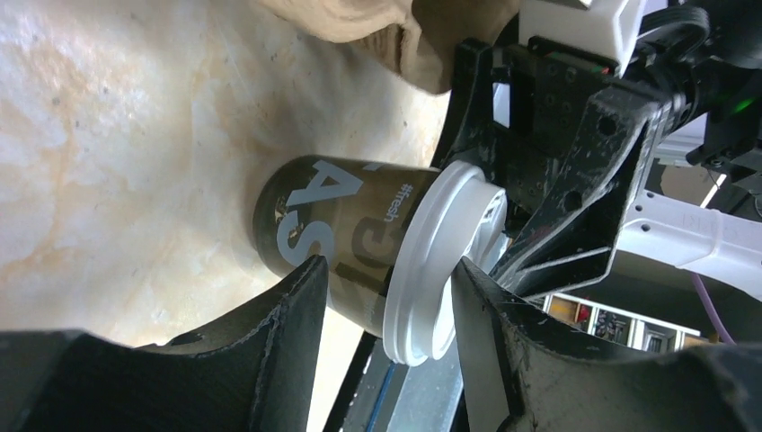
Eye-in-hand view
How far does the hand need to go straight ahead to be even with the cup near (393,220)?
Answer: The approach depth from the fingertips to the cup is about 0.4 inches.
